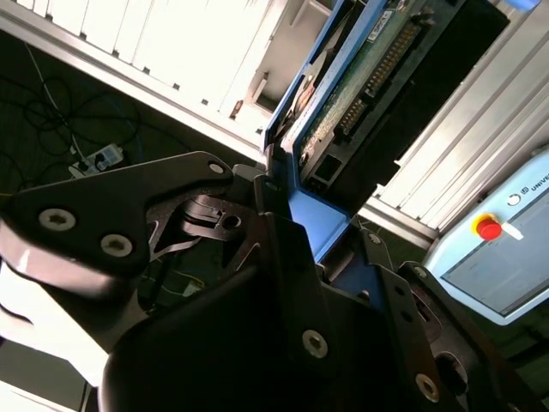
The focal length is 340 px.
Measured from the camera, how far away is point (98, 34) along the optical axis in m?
0.400

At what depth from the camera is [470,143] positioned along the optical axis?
463 millimetres

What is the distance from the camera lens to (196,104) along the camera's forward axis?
1.447 feet

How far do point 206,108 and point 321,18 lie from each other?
177 mm

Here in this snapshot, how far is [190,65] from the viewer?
0.417 meters

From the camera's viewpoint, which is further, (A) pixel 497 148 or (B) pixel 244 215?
(A) pixel 497 148

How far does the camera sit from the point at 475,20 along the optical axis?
0.100 m

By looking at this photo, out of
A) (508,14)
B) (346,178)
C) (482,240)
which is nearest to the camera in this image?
(346,178)

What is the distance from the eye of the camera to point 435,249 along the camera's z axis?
1.690 ft

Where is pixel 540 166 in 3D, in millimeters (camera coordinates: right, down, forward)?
(351, -50, 441)

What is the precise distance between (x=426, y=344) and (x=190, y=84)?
0.418 metres

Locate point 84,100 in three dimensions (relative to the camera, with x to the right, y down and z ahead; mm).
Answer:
(-711, -389, 1266)

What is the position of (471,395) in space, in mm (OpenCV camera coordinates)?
(53, 51, 90)

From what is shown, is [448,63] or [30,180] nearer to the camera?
[448,63]

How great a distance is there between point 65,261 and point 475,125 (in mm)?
510

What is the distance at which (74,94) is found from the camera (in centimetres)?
125.6

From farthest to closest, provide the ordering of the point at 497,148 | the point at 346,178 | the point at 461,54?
the point at 497,148, the point at 346,178, the point at 461,54

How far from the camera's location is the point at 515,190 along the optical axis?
458mm

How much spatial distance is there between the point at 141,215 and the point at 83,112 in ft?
4.717

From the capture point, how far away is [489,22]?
0.100 meters

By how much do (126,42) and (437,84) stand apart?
1.330ft

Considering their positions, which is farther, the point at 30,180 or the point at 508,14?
the point at 30,180

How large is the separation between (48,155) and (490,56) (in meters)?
1.517
